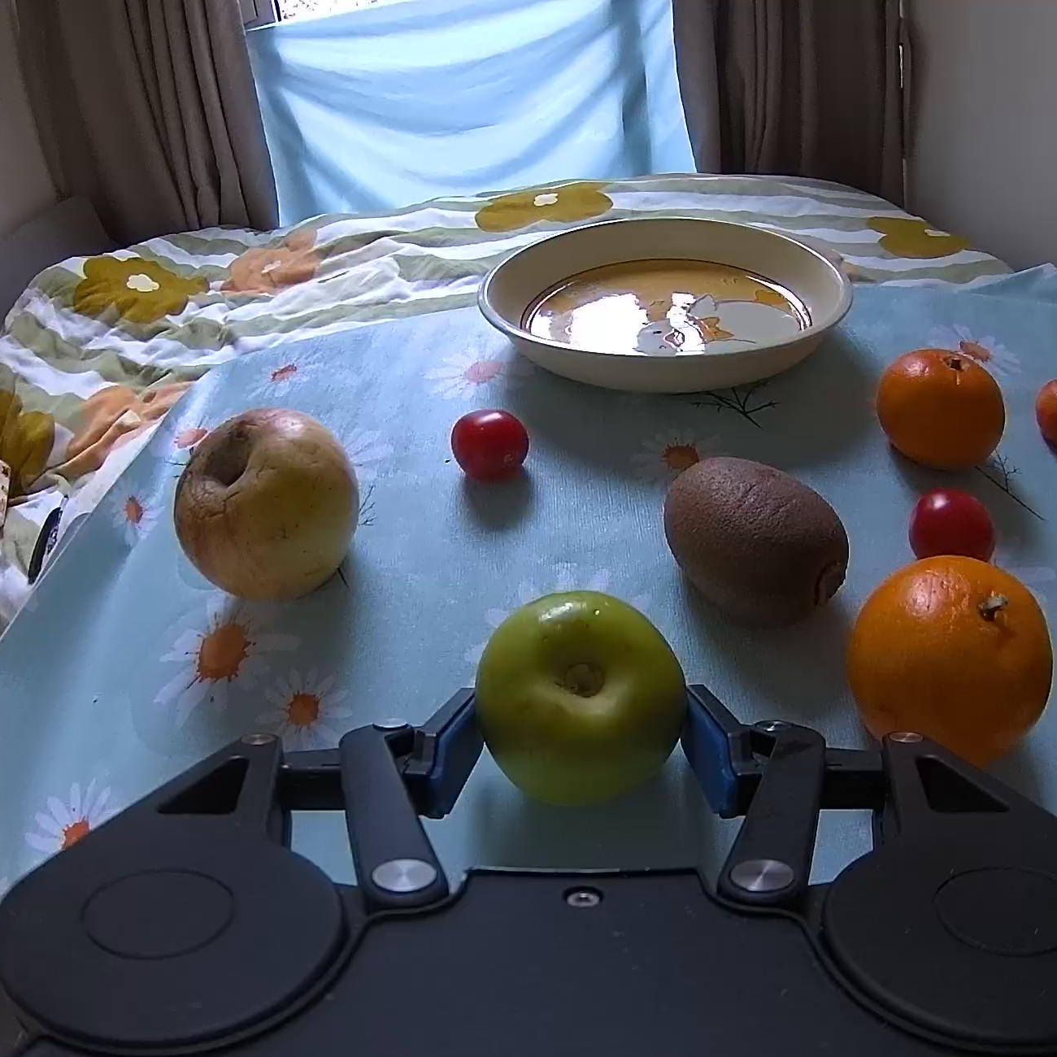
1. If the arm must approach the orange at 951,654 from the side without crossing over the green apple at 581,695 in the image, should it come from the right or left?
right
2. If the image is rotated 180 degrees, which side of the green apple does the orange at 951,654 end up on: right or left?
left
